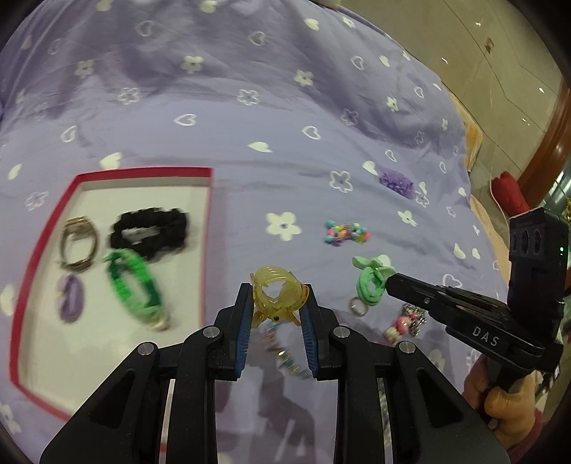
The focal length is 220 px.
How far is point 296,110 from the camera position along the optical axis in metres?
0.42

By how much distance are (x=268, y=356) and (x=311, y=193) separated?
221 millimetres

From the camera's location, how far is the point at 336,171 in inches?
13.42

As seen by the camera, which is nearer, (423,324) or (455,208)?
(423,324)

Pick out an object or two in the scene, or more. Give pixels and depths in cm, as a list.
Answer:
- bedspread [250,117]: 36.9 cm
- red tray [191,267]: 19.8 cm

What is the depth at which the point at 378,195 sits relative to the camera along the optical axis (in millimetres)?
354

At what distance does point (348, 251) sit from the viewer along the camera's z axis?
263 millimetres

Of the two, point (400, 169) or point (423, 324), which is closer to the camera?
point (423, 324)

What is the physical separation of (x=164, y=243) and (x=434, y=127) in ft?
2.43

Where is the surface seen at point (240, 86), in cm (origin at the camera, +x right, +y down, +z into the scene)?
(-7.1, -30.3, 37.5)

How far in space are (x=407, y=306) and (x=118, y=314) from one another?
1.027ft

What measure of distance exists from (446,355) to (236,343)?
10.47 inches

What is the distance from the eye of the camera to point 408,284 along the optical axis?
0.497ft

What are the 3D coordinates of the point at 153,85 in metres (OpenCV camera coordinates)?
(-0.235, -0.287, 0.305)

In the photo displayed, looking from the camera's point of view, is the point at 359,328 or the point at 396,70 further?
the point at 396,70

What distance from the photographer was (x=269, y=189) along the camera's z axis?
0.953ft

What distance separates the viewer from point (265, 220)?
26.0cm

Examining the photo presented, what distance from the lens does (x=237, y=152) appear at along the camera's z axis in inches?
12.32
